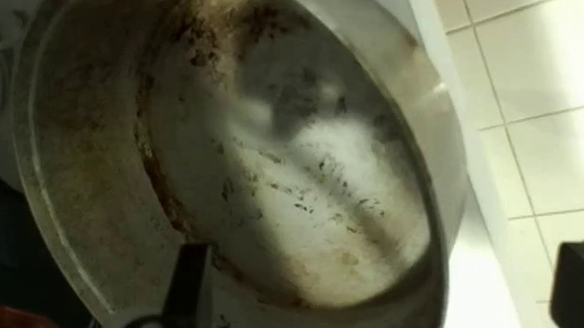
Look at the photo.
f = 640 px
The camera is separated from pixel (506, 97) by 26.6 in.
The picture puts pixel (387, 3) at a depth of 7.7 in.
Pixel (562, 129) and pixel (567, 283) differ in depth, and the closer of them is pixel (567, 283).
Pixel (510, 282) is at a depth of 8.6 in.
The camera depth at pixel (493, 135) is 27.7 in.
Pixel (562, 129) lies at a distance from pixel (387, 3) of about 20.9 in.
